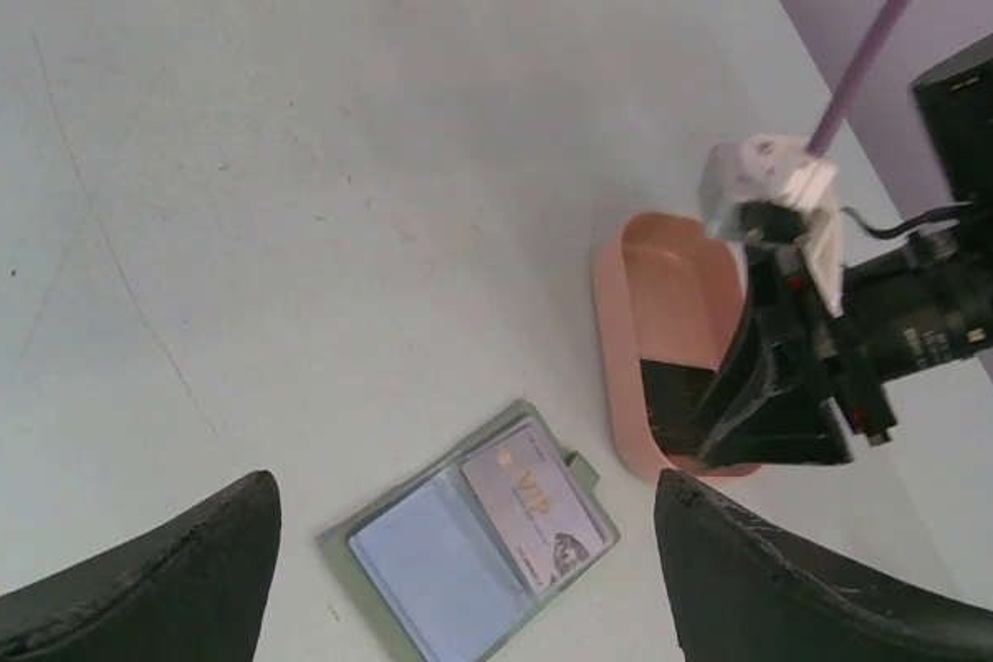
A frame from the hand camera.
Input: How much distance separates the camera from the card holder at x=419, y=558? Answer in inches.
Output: 15.5 in
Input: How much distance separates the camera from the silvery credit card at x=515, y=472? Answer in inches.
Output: 16.7 in
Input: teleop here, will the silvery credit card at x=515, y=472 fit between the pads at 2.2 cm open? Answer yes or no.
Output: No
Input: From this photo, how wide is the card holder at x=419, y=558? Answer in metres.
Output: 0.104 m
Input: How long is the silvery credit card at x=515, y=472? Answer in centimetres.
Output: 8.9 cm
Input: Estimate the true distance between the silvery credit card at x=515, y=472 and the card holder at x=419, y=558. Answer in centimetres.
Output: 7.7 cm
